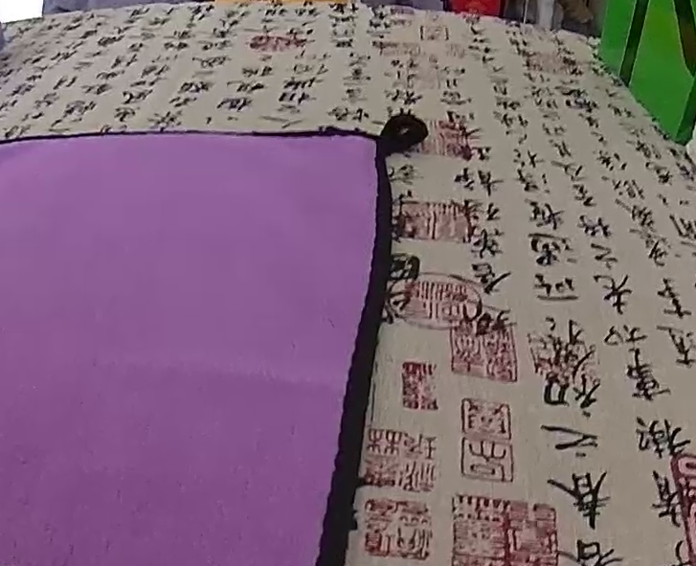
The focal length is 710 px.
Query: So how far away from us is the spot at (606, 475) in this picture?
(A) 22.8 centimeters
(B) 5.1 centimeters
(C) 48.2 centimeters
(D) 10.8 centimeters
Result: (A)
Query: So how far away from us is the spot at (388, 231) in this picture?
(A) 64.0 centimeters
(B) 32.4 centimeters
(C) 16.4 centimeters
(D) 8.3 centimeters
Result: (B)
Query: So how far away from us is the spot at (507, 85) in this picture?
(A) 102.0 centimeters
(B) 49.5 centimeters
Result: (B)
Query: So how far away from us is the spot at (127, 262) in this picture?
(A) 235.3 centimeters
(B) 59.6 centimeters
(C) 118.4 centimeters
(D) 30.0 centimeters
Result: (D)
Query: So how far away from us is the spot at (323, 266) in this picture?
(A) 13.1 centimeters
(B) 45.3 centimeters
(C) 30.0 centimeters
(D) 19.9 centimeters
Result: (C)
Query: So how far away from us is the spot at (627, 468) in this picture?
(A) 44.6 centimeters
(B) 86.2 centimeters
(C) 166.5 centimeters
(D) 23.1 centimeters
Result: (D)
